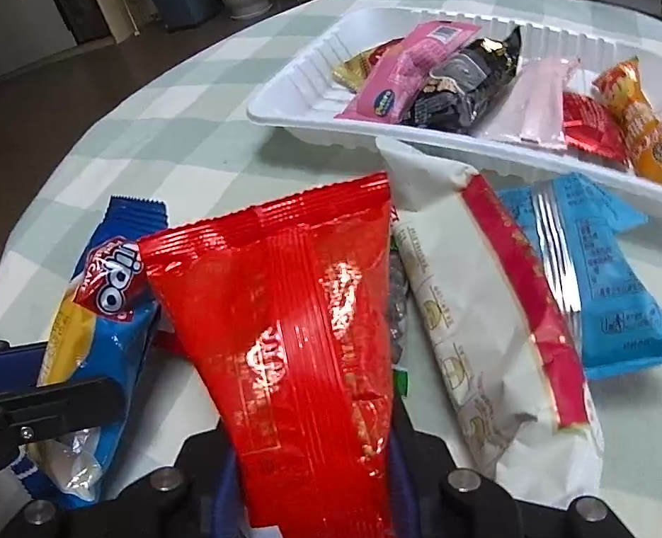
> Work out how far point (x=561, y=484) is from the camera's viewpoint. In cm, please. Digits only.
8.5
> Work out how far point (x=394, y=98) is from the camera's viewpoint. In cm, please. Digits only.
23.3
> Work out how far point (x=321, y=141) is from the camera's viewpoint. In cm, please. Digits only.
23.5
